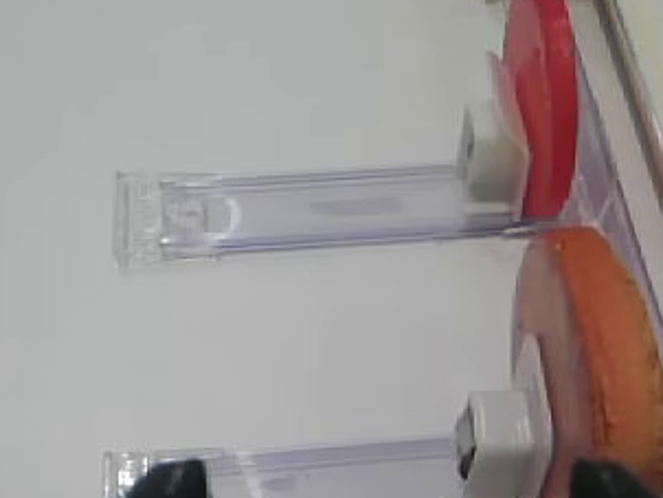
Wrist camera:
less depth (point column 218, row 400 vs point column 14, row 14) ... point column 218, row 400
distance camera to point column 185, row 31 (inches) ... 17.9
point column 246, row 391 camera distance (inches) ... 14.0
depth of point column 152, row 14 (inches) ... 18.1
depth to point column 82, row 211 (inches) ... 15.7
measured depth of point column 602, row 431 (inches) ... 9.7
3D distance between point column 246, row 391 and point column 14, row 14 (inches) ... 8.2
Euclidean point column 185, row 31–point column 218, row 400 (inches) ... 6.9
